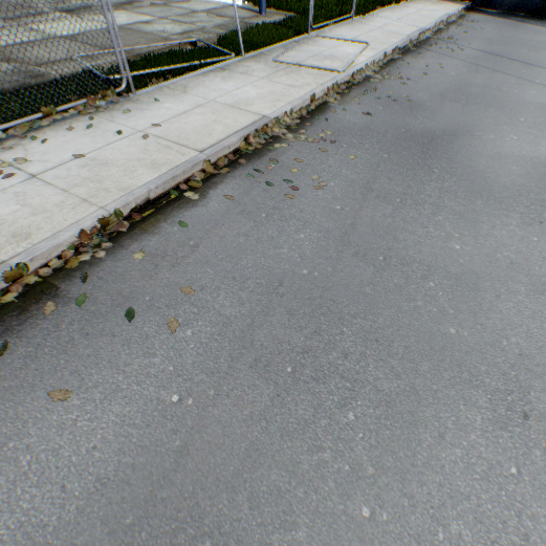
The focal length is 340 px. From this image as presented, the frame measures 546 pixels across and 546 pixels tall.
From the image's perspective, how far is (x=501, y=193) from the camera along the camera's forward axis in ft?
17.0

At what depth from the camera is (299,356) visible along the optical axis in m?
3.13

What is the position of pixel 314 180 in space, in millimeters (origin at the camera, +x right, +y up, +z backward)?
(693, 1463, -5385)

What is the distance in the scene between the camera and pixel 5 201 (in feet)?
14.9

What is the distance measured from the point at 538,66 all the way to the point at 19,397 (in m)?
15.5

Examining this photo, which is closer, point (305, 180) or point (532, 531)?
point (532, 531)

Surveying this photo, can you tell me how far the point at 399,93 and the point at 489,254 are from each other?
19.9ft

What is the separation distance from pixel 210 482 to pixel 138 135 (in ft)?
18.1

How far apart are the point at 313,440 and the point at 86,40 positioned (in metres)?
12.4

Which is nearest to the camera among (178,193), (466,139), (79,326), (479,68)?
(79,326)

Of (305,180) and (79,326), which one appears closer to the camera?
(79,326)

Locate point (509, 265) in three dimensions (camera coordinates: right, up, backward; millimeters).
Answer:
(2985, 87, -4002)

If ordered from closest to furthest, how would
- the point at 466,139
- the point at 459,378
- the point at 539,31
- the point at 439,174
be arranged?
the point at 459,378, the point at 439,174, the point at 466,139, the point at 539,31

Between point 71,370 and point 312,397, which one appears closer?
point 312,397

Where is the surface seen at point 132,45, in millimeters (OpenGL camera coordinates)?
(-3898, 6380, -10034)

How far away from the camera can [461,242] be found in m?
4.32

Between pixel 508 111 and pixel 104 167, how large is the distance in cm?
880

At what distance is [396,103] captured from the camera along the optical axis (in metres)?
7.94

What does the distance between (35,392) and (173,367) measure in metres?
1.11

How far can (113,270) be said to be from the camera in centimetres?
395

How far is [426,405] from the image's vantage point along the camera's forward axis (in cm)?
277

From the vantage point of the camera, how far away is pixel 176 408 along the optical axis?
280cm

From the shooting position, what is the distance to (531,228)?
14.9 feet
